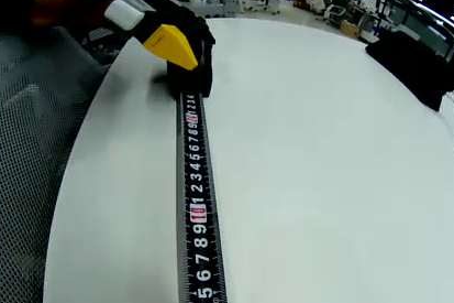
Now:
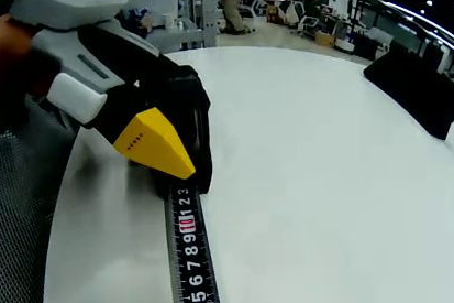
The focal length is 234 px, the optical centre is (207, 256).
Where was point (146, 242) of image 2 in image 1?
[158, 126]
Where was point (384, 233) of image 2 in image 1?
[355, 145]
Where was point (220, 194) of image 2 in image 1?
[218, 103]
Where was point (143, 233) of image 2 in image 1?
[156, 121]
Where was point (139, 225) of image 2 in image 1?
[154, 117]
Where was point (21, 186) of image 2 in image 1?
[61, 97]
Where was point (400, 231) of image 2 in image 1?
[372, 149]
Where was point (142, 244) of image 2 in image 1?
[155, 127]
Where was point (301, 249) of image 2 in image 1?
[278, 138]
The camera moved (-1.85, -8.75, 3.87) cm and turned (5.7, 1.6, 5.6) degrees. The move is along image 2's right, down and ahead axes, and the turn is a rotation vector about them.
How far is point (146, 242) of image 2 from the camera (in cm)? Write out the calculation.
Same point in image 1: (158, 126)
Lens distortion: too large to triangulate
Depth ≈ 16.4 cm
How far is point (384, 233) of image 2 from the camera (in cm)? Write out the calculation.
Same point in image 1: (355, 145)
Lens distortion: too large to triangulate
Depth ≈ 16.1 cm
